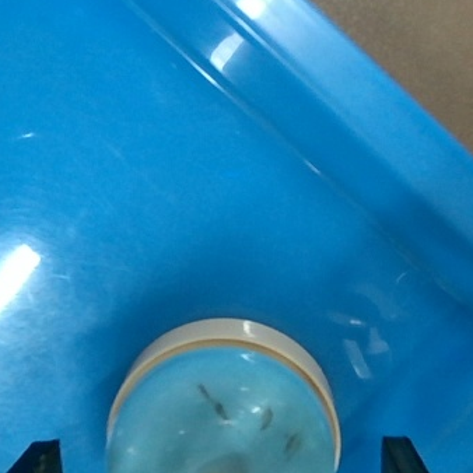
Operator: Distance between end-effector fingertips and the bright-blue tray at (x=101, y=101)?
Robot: 0.106 meters.
